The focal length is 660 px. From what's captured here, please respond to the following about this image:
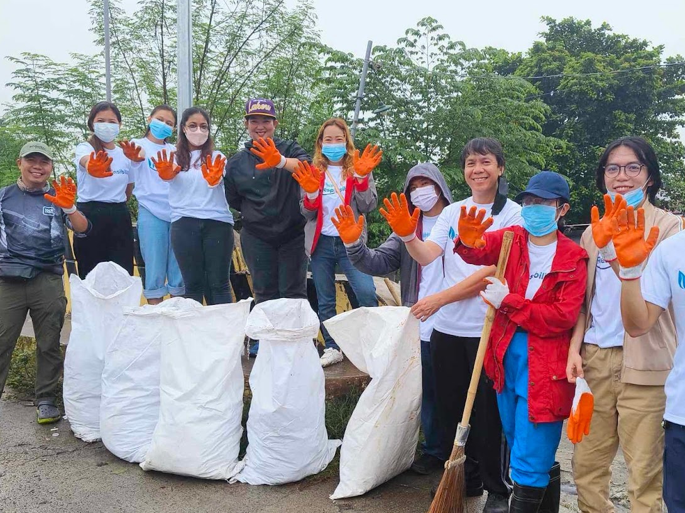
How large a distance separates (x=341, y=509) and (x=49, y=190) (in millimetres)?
3104

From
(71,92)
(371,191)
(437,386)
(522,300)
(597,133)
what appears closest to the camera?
(522,300)

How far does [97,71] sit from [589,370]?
1267 cm

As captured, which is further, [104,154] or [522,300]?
[104,154]

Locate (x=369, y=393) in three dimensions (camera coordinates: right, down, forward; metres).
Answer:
(0.14, 0.68, 3.18)

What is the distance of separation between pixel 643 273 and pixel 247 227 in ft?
9.08

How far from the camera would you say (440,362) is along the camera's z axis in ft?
10.3

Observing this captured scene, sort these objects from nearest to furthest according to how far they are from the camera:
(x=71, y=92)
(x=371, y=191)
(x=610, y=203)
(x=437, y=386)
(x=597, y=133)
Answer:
1. (x=610, y=203)
2. (x=437, y=386)
3. (x=371, y=191)
4. (x=71, y=92)
5. (x=597, y=133)

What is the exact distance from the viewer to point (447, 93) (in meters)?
13.4

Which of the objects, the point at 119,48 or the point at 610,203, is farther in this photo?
the point at 119,48

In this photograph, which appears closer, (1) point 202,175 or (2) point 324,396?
(2) point 324,396

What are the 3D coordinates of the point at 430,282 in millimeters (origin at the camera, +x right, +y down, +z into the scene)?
(452, 134, 3323)

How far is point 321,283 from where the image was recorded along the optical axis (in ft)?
14.3

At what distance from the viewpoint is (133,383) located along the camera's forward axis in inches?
148

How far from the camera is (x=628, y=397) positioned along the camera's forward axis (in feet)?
7.73

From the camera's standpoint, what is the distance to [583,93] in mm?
23160

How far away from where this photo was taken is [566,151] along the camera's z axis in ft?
67.3

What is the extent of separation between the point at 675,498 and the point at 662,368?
0.46 m

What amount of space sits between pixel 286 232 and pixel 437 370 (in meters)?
1.59

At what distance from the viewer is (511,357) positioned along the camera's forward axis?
8.70 ft

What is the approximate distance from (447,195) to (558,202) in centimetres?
87

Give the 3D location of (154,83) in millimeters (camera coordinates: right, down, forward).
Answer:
(-3658, -3376, 13432)

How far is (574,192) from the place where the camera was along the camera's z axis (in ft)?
71.5
